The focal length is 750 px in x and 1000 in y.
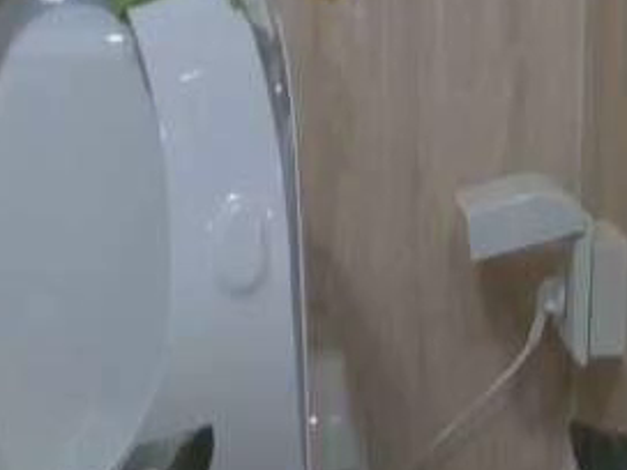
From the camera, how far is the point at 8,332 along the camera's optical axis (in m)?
0.556

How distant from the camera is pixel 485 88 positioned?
30.19 inches

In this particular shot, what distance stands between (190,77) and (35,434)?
22.5 centimetres

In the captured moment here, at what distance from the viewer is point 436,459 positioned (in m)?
0.822

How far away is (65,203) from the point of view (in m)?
0.564

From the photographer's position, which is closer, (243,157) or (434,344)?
(243,157)

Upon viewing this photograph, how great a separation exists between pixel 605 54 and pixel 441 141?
0.189 metres

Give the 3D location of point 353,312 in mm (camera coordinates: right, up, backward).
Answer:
(45, -63, -810)

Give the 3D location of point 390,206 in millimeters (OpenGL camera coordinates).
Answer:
(83, 23, -789)

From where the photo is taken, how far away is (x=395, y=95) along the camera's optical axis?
0.776 m

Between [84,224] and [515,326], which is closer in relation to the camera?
[84,224]

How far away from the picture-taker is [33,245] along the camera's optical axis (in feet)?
1.840

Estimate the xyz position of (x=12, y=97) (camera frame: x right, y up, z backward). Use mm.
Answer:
(-221, 76, -566)

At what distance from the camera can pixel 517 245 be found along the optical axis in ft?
2.398

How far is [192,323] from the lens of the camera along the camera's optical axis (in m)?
0.482

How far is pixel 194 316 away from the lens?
19.00 inches

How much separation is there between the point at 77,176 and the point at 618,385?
56.1cm

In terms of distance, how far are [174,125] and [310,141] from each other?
0.300 m

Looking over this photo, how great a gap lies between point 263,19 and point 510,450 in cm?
46.0

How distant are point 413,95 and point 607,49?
0.211 meters
